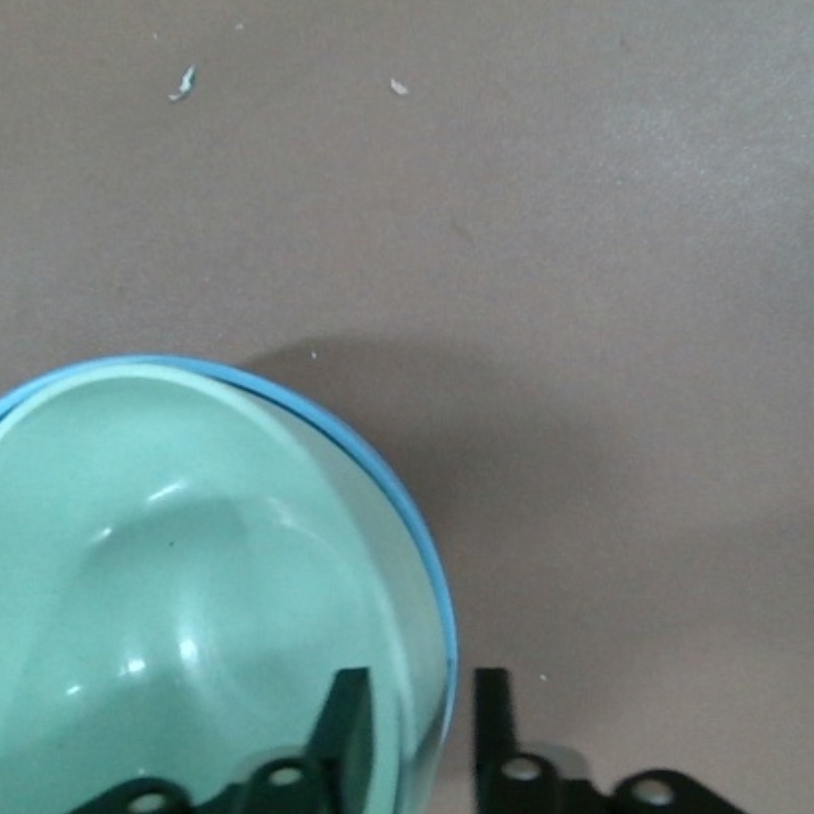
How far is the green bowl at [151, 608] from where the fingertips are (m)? ~0.086 m.
